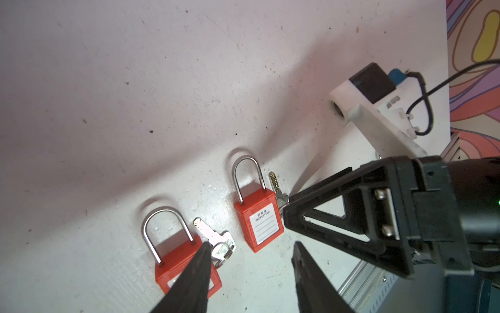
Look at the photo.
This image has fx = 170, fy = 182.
Input: With x increasing rightward, is the step dx from the shackle at (164, 209) to the image centre positive?
[A] yes
[B] no
Output: A
Input: To slide the shackle at (164, 209) toward the red padlock at (257, 211), which way do I push it, right or left, from the camera's view?
[A] left
[B] right
Output: B
